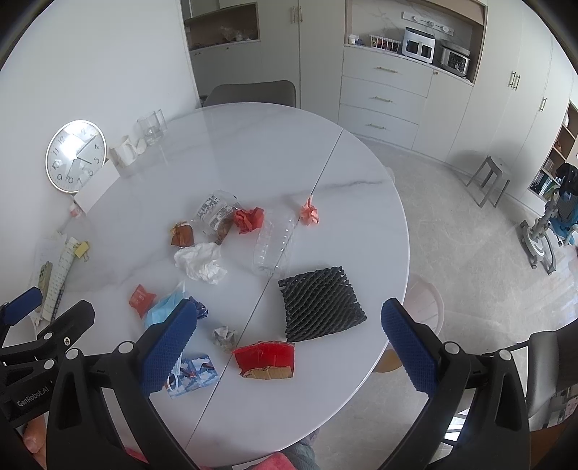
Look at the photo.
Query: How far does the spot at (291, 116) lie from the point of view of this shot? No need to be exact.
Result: 755 mm.
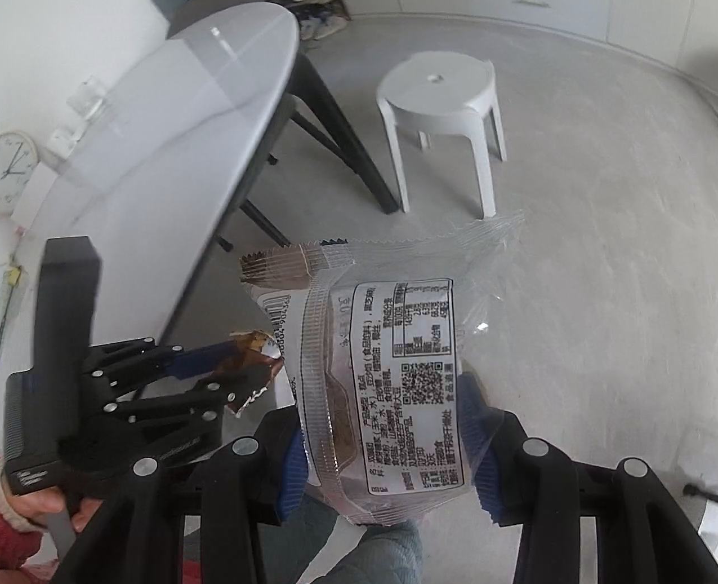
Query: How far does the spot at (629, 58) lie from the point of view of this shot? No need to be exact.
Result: 1027 mm.
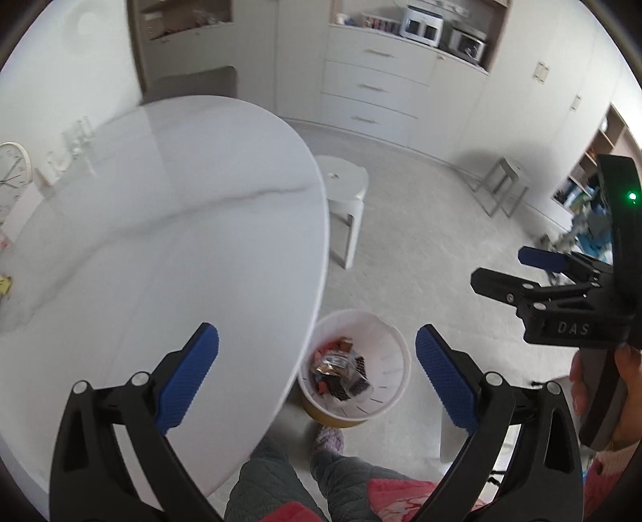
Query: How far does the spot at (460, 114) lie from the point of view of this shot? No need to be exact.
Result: 1395 mm.
